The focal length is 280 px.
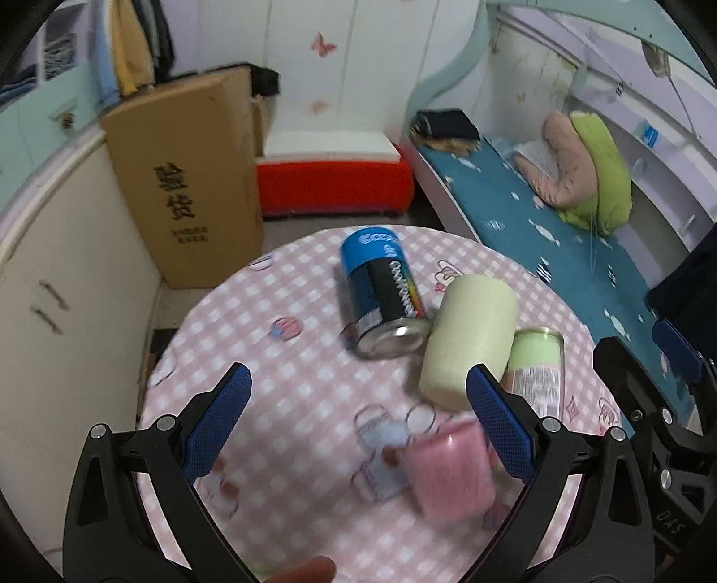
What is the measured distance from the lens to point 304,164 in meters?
1.084

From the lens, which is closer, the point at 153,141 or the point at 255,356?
the point at 255,356

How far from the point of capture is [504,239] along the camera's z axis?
848 millimetres

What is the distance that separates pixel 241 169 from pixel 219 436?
0.842 meters

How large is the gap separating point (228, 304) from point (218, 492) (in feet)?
0.609

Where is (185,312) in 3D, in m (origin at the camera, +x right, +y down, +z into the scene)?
(-0.731, 0.100, 0.993)

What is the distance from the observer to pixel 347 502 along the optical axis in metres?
0.169

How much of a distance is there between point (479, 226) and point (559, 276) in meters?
0.344

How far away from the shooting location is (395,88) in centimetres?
115.6

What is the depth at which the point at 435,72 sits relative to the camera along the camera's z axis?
1.085 meters

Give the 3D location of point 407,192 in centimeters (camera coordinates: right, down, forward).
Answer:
(24.5, -48.5, 132.4)

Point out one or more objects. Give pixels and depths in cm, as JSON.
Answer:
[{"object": "cream cup", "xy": [468, 334], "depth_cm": 19.9}, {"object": "blue-and-black can", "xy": [383, 298], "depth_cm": 21.8}, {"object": "round pink-checked table", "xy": [286, 372], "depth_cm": 23.1}, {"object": "pink-and-green can", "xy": [535, 370], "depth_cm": 18.9}, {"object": "pink cup", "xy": [450, 473], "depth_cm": 14.5}]

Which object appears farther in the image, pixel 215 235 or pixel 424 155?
pixel 424 155

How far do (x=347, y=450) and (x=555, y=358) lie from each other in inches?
7.70

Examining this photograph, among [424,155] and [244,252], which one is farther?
[424,155]

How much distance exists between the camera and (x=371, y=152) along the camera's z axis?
3.829ft

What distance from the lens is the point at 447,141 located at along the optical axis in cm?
117.2

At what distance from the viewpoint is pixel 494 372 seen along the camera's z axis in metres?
0.189
